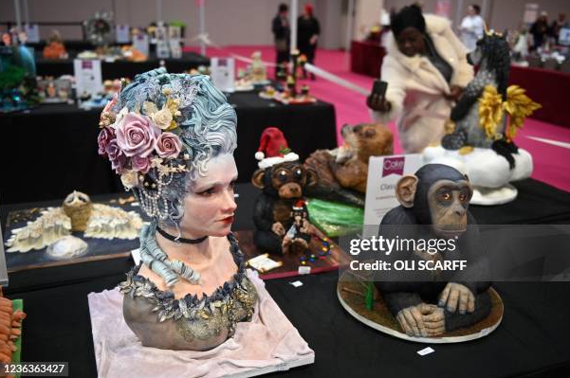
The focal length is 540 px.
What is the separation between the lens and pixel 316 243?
79.7 inches

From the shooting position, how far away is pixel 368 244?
4.80 ft

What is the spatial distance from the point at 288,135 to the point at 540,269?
226 centimetres

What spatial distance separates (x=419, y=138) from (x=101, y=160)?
189 centimetres

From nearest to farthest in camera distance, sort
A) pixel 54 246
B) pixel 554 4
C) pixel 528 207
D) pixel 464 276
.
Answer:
1. pixel 464 276
2. pixel 54 246
3. pixel 528 207
4. pixel 554 4

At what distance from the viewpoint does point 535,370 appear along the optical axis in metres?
1.34

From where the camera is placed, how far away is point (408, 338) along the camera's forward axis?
141cm

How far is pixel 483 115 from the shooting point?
2.35 meters

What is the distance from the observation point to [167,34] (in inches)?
220

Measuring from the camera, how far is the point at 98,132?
3319 millimetres

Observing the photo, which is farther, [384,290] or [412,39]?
[412,39]

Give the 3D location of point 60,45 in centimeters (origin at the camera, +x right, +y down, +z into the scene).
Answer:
(-222, -142, 536)

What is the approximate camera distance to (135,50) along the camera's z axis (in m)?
5.39

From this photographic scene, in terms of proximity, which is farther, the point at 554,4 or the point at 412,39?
the point at 554,4

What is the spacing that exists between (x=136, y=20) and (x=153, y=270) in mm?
10653

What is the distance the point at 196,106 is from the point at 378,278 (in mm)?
665

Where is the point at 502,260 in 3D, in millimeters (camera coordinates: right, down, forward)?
(697, 228, 1738)

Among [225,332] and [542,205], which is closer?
[225,332]

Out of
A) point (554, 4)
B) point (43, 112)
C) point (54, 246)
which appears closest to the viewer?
point (54, 246)

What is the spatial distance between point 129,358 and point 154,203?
0.37 meters

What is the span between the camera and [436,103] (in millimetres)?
2972

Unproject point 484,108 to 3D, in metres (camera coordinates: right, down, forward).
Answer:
(0.86, -0.35, 2.33)

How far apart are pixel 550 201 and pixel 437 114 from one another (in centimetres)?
77
